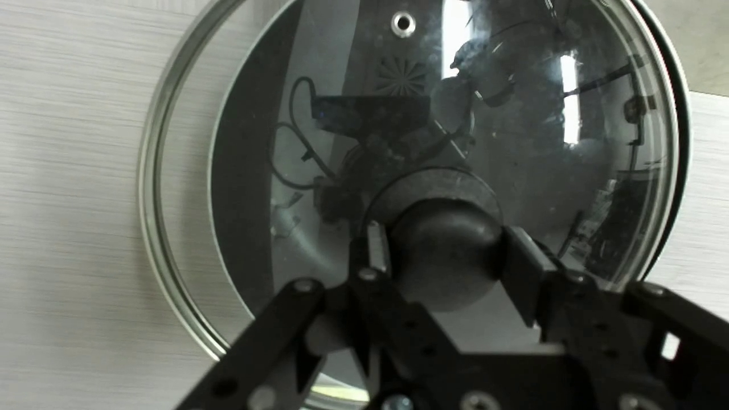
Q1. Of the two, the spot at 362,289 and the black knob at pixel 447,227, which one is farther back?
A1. the black knob at pixel 447,227

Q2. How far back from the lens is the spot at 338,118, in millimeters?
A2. 182 mm

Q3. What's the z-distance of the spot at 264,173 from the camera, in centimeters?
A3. 18.8 cm

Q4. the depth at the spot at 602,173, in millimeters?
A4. 210 mm

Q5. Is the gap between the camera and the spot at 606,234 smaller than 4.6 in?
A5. no

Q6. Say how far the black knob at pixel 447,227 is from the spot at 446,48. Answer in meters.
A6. 0.079 m

